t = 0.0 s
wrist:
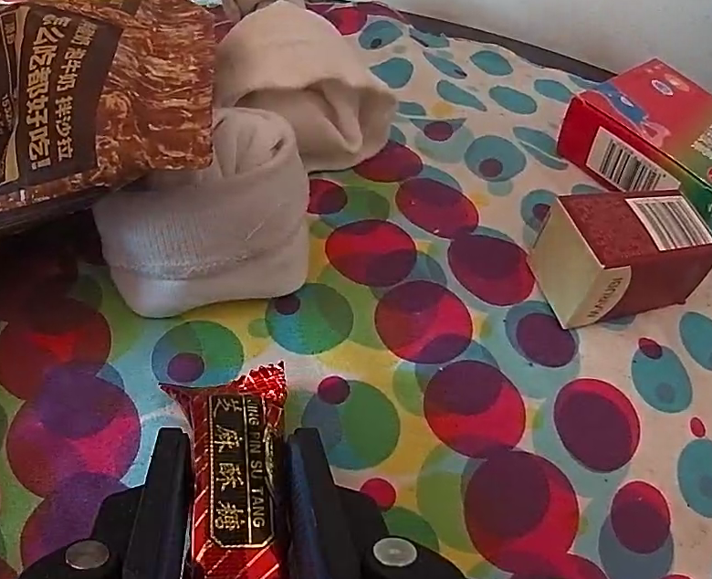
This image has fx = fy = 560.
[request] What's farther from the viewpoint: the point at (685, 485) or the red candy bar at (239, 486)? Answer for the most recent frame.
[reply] point at (685, 485)
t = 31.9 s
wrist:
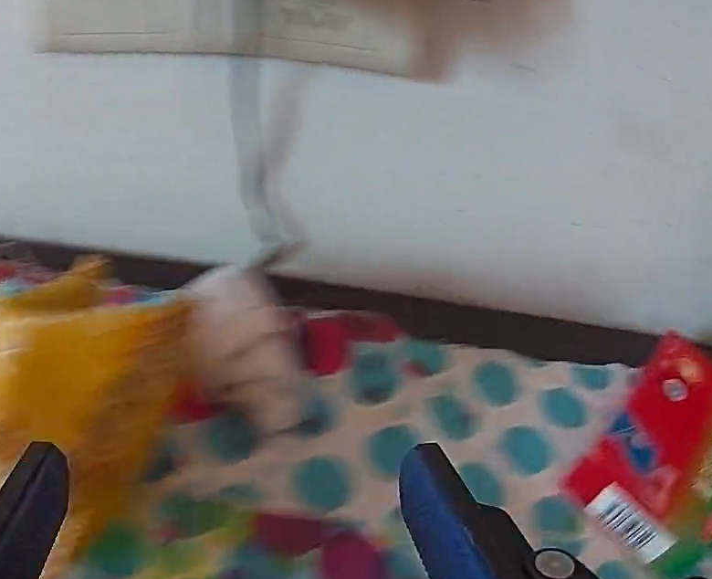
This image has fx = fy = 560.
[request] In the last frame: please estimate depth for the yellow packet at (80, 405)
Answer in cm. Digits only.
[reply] 15.2
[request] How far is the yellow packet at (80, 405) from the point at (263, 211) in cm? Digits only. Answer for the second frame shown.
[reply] 15.3
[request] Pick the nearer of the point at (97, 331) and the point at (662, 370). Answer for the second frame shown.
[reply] point at (97, 331)
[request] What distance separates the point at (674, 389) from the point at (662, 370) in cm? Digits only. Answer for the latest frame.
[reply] 1.2
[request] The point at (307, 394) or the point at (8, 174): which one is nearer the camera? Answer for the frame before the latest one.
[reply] point at (8, 174)
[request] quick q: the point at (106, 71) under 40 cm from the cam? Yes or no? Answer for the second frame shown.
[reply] Yes
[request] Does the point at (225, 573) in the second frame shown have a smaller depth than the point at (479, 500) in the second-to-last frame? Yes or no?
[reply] No
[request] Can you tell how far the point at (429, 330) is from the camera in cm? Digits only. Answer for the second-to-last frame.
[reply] 16.0
